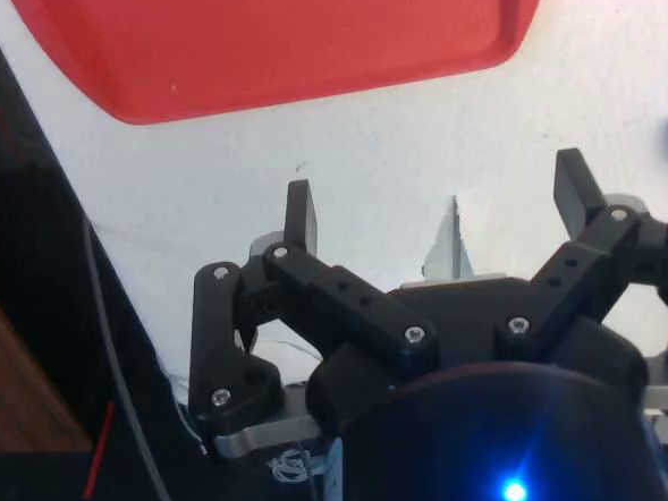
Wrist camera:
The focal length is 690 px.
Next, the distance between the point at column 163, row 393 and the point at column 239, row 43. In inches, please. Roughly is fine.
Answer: 22 in.
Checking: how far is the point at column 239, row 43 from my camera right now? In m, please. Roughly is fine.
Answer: 0.57 m.
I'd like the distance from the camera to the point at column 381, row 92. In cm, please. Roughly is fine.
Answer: 60 cm.
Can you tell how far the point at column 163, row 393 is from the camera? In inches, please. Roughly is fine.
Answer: 38 in.
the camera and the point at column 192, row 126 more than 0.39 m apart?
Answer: Yes.
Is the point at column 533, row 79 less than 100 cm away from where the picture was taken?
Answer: Yes.
